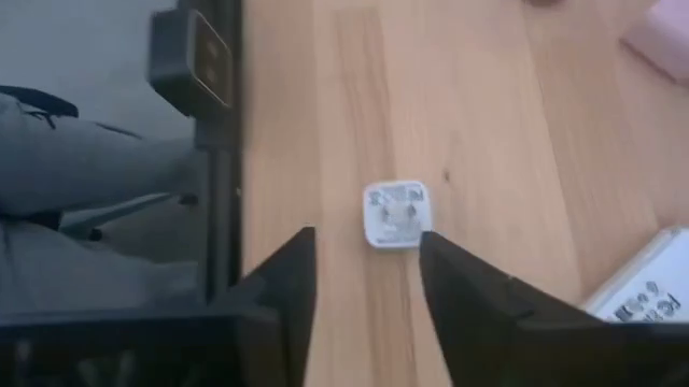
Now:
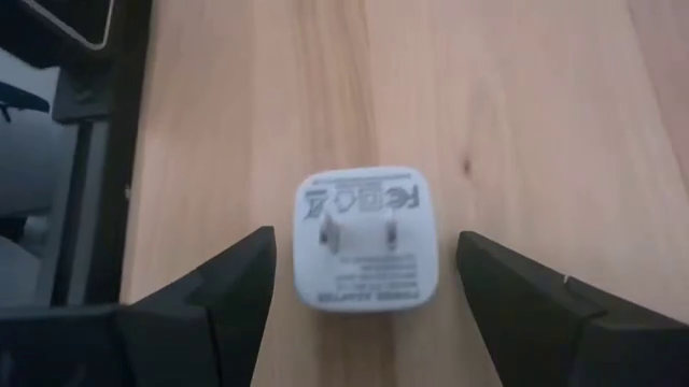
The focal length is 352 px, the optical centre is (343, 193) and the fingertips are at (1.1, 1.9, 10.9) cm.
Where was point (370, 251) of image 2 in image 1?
[400, 220]
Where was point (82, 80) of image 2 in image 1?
[211, 124]
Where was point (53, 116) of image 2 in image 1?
[194, 144]
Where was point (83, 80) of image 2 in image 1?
[213, 123]
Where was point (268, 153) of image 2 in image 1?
[330, 168]
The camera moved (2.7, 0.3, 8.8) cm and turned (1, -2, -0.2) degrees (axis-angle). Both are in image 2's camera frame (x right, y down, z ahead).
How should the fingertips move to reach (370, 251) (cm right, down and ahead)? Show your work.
In image 1: (400, 220)
Lens distortion: small
With the camera's turn undone = (400, 220) rotated by (-1, 2, 0.2) degrees = (413, 227)
Shift in x = 413 − 370 = 43 px
Pixels from centre = 413 − 343 = 70 px
Depth = (focal length × move right − pixels from centre × move ahead) / shift = (352 × 2.7 − 70 × 8.8) / 43 = (950.4 − 616) / 43 = 334.4 / 43 = 7.8 cm
Right of the camera = (x − centre x) × depth / focal length = (370 − 343) × 7.8 / 352 = 0.6 cm
Down from the camera = (y − centre y) × depth / focal length = (251 − 193) × 7.8 / 352 = 1.3 cm
Offset = (right, down, depth) − fingertips = (0.6, 1.3, 7.8) − (1.1, 1.9, 10.9) = (-0.5, -0.6, -3.1) cm
Between the fingers? maybe
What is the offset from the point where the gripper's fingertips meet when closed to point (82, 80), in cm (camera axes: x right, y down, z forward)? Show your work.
In image 1: (211, 124)
Lens distortion: small
With the camera's turn undone = (211, 124) rotated by (-1, 2, 0.2) degrees = (225, 131)
Shift in x = 225 − 82 = 143 px
Pixels from centre = 225 − 343 = -118 px
Depth = (focal length × move right − pixels from centre × move ahead) / shift = (352 × 2.7 − (-118) × 8.8) / 143 = (950.4 − (-1038.4)) / 143 = 1988.8 / 143 = 13.9 cm
Right of the camera = (x − centre x) × depth / focal length = (82 − 343) × 13.9 / 352 = -10.3 cm
Down from the camera = (y − centre y) × depth / focal length = (80 − 193) × 13.9 / 352 = -4.5 cm
Offset = (right, down, depth) − fingertips = (-10.3, -4.5, 13.9) − (1.1, 1.9, 10.9) = (-11.4, -6.4, 3.0) cm
Between the fingers? no
